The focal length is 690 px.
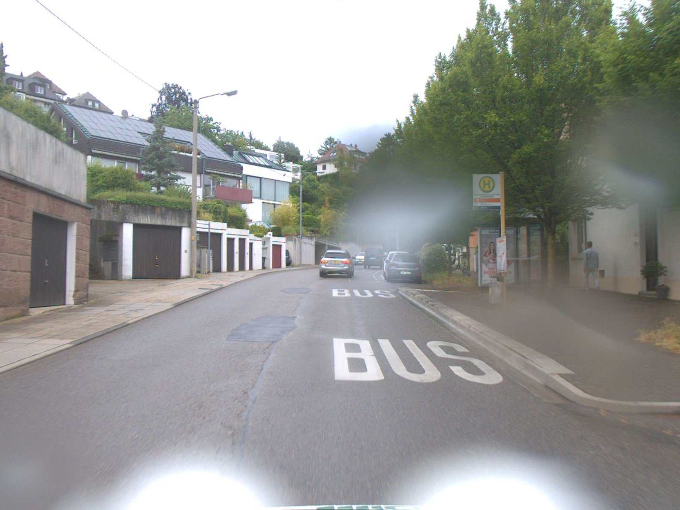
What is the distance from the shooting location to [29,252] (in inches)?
584

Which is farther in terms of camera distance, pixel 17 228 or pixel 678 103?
pixel 17 228

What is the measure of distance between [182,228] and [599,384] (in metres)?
26.4

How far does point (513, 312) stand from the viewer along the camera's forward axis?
1620cm

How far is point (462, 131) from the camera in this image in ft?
58.7

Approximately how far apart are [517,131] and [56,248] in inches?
456

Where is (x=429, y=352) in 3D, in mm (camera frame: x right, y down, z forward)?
(1395, 1448, 10735)

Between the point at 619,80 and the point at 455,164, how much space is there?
359 inches

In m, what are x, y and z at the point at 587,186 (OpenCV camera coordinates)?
(5.86, -1.55, 16.31)

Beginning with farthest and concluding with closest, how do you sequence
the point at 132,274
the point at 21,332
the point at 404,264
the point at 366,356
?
the point at 404,264 > the point at 132,274 > the point at 21,332 > the point at 366,356

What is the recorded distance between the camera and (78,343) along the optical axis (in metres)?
11.0

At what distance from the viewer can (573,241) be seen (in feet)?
88.6

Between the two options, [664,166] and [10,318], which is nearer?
[664,166]

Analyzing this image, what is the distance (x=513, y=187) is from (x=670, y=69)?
8.90 m

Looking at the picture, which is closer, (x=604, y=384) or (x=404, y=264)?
(x=604, y=384)

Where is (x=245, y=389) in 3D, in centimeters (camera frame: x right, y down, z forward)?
(-105, 143, 767)

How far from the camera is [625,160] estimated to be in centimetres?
1090

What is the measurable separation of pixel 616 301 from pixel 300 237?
49.3m

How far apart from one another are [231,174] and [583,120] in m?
52.2

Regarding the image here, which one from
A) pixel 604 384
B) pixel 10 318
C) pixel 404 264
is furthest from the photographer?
pixel 404 264

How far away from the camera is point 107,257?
3072 centimetres

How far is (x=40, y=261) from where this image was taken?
625 inches

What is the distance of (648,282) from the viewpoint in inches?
810
